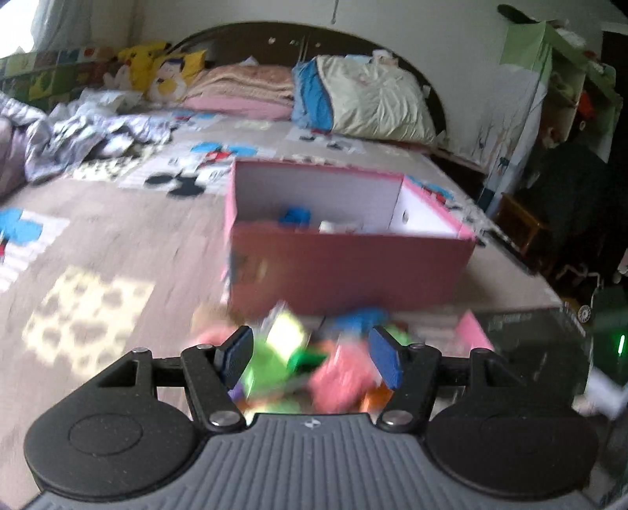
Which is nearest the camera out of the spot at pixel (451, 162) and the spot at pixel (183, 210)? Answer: spot at pixel (183, 210)
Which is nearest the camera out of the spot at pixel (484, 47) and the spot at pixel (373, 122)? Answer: spot at pixel (373, 122)
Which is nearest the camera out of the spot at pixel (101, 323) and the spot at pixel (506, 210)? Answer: spot at pixel (101, 323)
